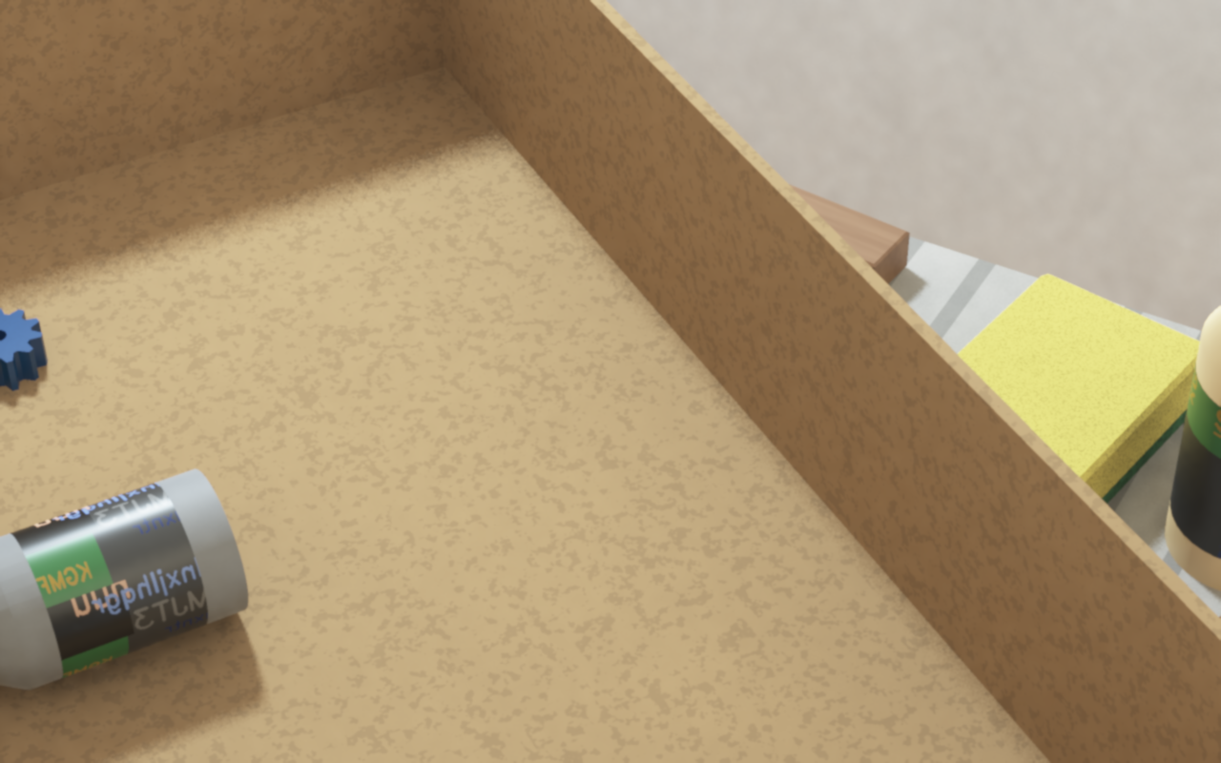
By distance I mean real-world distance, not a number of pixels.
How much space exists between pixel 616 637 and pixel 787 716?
0.069 meters

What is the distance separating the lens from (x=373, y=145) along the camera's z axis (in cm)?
111.3

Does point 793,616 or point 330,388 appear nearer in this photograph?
point 793,616

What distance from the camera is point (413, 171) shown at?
3.602ft

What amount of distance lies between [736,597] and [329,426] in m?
0.179

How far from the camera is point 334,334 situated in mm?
1015

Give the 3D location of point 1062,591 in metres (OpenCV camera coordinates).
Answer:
(0.142, 0.066, 0.799)

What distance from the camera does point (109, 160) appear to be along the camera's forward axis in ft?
3.608

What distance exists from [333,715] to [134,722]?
0.068 meters

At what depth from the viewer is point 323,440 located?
0.967 m

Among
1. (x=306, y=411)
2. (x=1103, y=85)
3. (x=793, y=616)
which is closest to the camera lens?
(x=793, y=616)

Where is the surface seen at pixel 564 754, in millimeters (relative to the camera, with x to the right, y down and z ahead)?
(-15, 125, 848)

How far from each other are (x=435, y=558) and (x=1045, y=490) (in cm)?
24.0

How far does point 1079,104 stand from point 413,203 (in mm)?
449

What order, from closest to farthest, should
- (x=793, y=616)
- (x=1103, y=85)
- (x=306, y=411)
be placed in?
(x=793, y=616)
(x=306, y=411)
(x=1103, y=85)

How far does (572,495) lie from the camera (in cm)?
94.3

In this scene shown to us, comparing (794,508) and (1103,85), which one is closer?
(794,508)

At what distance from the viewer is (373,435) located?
969mm

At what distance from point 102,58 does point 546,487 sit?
286 millimetres

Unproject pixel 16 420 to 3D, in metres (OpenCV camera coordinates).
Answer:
(-0.229, 0.015, 0.978)

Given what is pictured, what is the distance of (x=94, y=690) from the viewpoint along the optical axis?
87.2cm

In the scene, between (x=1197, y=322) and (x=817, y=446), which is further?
(x=1197, y=322)

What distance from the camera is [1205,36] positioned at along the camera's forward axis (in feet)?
4.226
